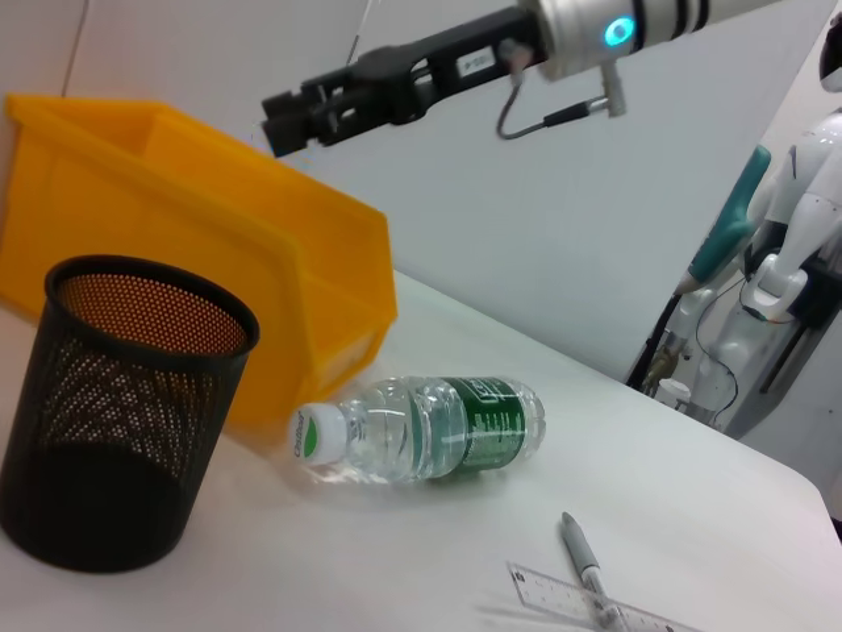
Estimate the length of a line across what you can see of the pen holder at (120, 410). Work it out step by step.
Real size ≈ 12.9 cm
Edges: (90, 572), (162, 265)
Size in the image = sqrt((162 - 90)^2 + (572 - 265)^2) = 315 px
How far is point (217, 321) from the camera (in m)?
0.353
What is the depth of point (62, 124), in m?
0.429
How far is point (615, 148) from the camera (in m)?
0.770
